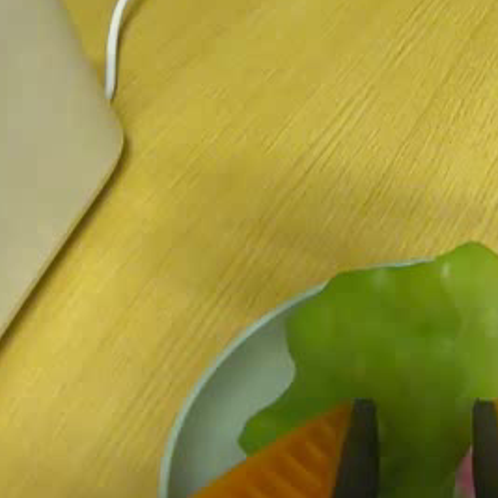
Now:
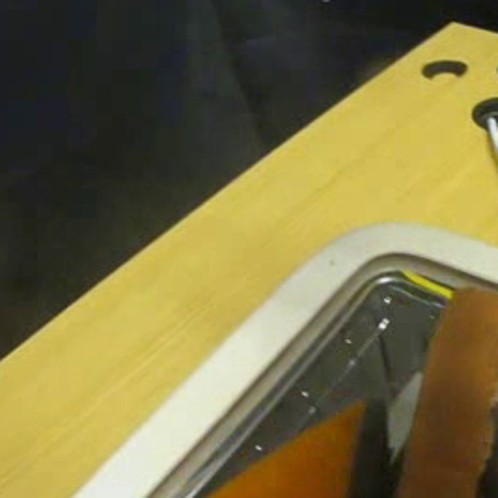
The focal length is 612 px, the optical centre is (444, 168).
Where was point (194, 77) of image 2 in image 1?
out of view
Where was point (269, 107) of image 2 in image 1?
out of view
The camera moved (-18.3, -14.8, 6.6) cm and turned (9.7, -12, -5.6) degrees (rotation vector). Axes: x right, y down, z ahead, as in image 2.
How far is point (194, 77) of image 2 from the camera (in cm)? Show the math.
Same point in image 1: out of view, so can't triangulate
Depth by eye ≈ 78.8 cm
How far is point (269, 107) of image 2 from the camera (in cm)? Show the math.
Same point in image 1: out of view, so can't triangulate
Depth by eye ≈ 86.2 cm
